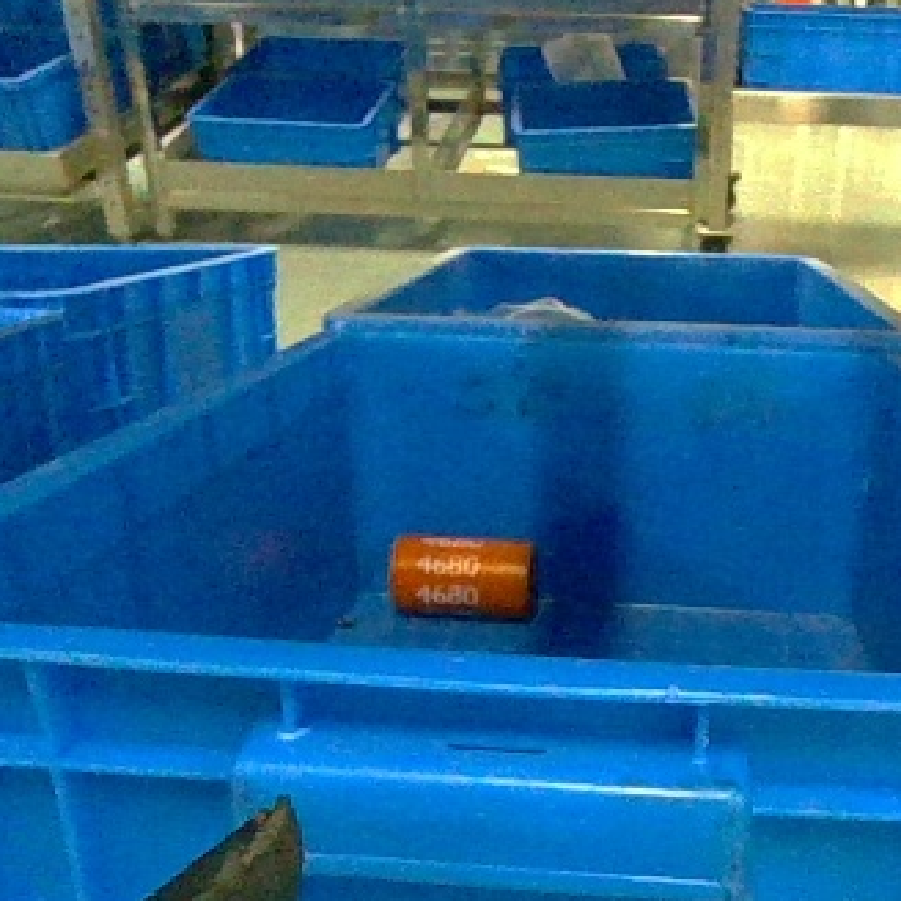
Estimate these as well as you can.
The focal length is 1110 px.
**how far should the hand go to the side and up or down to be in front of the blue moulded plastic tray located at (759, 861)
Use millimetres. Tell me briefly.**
The move is 19 mm right and 94 mm down.

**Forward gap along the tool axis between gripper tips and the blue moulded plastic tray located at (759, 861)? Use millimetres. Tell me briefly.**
Approx. 97 mm.

